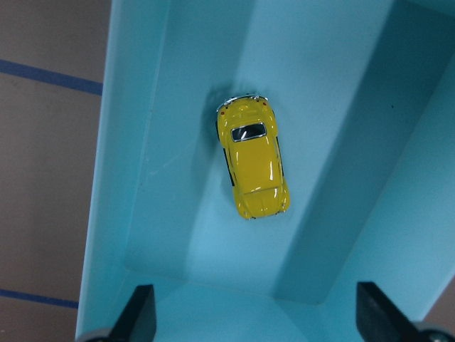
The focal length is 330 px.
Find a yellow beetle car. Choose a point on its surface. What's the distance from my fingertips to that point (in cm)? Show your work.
Where the fingertips would meet: at (253, 290), depth ≈ 16.0 cm
Yellow beetle car: at (247, 131), depth ≈ 24.5 cm
Ahead = object depth - fingertip depth = 24.5 - 16.0 = 8.5 cm
Right of the fingertips ≈ 0.2 cm
Down from the fingertips ≈ -8.7 cm
Total distance = √(ahead² + right² + down²) = √(8.5² + 0.2² + (-8.7)²) = 12.2 cm
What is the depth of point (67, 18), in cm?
24.1
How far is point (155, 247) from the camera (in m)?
0.32
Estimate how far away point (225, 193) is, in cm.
30.0
